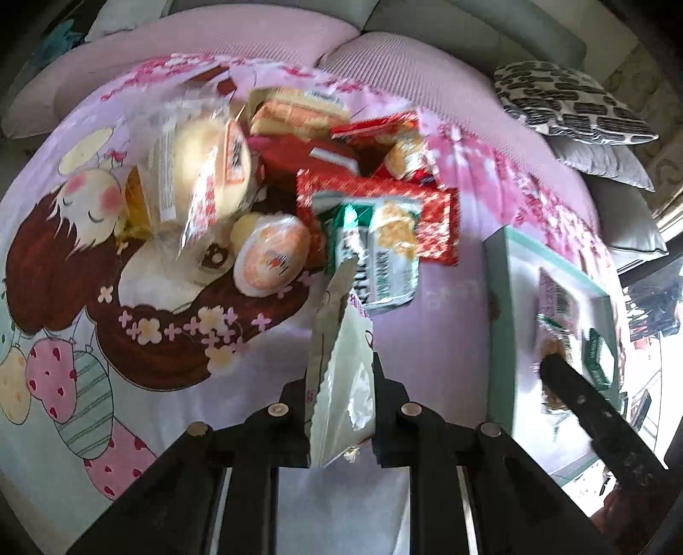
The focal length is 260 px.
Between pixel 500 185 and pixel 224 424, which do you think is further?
pixel 500 185

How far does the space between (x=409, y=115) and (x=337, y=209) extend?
121 mm

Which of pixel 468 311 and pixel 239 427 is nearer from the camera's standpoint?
pixel 239 427

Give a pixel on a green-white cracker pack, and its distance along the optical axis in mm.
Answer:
[379, 252], 135 mm

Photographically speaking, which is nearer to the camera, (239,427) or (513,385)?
(239,427)

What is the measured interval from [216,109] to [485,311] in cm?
21.4

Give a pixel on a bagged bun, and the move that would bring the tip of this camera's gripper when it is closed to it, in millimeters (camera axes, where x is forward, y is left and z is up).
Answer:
[200,170], offset (-45, 55, 84)

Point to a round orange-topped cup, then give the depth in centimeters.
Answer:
(270, 260), 13.1 centimeters

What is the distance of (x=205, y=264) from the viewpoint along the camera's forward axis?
0.464ft

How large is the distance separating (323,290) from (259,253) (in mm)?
48

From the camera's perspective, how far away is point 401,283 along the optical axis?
144 mm

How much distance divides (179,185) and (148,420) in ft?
0.398

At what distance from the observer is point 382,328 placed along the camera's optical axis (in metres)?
0.156

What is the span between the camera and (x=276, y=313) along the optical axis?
5.66 inches

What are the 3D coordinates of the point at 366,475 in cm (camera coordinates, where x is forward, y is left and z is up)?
(12.3, -1.5, -10.4)

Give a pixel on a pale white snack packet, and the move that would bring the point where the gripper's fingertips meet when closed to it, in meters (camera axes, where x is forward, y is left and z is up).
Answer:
[341,366], offset (-0.046, -0.001, 0.011)

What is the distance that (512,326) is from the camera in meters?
0.150

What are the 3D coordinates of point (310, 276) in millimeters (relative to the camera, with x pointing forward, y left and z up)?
(157, 18, 10)

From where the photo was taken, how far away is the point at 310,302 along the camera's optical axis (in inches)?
5.96

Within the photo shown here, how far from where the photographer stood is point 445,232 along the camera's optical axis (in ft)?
0.570

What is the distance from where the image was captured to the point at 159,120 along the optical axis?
7.3 centimetres

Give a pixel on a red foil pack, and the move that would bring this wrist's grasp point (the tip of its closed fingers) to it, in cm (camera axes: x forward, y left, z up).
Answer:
[431, 209], offset (3.5, -6.3, 9.2)
